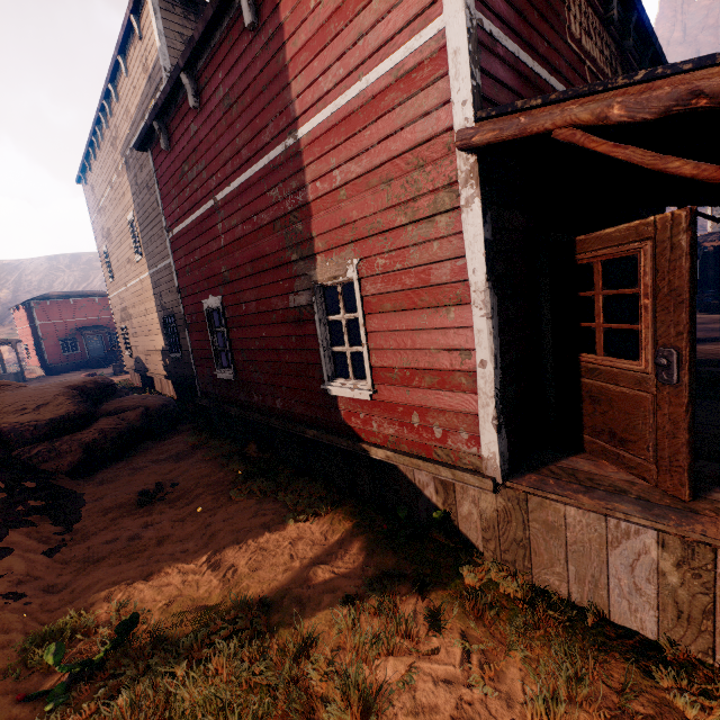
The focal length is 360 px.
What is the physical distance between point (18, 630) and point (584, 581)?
533 cm

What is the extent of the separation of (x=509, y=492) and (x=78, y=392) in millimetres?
10782

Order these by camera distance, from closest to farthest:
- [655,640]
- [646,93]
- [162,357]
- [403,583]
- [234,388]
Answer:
[646,93], [655,640], [403,583], [234,388], [162,357]

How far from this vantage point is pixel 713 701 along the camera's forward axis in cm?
226

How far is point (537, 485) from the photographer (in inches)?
130

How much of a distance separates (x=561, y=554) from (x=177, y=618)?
145 inches

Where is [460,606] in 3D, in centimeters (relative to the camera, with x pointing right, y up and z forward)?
(91, -222, 324)

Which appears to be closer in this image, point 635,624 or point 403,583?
point 635,624

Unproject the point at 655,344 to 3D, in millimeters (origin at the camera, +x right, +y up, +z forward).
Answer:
(2328, 120, 2838)

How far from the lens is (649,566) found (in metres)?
2.67

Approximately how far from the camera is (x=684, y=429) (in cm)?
271

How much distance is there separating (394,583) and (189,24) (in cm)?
1337

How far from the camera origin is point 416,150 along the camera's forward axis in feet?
11.1

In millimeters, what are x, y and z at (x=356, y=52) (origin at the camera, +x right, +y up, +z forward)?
(-40, 3125, 3656)

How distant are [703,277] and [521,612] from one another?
27.9 meters

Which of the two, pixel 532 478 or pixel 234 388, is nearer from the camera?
pixel 532 478

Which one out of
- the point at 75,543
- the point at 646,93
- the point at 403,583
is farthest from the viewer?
the point at 75,543

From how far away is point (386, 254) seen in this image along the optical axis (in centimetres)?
391

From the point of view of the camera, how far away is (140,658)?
3125 mm

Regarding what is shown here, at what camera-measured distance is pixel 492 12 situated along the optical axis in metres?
3.18

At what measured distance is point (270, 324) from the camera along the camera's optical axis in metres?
6.01

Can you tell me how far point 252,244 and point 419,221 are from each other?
3385mm
